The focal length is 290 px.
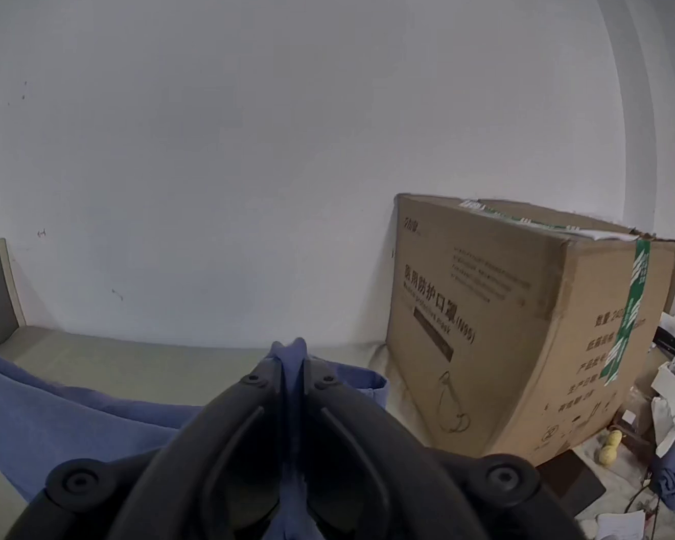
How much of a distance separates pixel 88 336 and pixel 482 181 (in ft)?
4.95

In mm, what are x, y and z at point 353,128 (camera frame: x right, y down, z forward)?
(57, -400, 767)

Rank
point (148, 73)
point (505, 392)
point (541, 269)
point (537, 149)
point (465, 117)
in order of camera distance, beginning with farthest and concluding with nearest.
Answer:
point (537, 149) → point (465, 117) → point (148, 73) → point (505, 392) → point (541, 269)

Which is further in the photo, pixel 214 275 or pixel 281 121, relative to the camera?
pixel 214 275

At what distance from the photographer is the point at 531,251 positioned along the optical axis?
1.133ft

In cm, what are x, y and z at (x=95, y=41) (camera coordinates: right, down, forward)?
(-76.3, -74.3, 50.5)

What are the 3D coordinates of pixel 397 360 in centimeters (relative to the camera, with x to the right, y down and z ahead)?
(19.1, 27.9, 87.2)

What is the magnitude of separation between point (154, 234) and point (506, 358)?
928 millimetres

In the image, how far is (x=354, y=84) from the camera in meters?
0.72

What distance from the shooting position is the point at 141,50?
0.56 metres

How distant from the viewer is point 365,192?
83.4 centimetres

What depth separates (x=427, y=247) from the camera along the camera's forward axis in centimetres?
67.7

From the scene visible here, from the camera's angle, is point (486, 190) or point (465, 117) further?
point (486, 190)

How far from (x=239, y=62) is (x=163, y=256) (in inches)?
24.93

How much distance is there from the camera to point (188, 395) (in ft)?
2.12

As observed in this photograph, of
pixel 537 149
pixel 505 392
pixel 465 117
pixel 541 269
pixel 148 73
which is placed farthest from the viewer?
pixel 537 149

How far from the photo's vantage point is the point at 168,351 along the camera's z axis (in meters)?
0.82

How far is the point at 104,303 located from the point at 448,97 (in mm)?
1354

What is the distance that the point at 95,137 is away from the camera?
62.3 cm

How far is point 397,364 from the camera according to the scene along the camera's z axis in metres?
0.87

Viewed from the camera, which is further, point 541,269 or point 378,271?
point 378,271

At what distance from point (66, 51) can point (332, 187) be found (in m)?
1.07

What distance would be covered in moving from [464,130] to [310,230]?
0.59 m
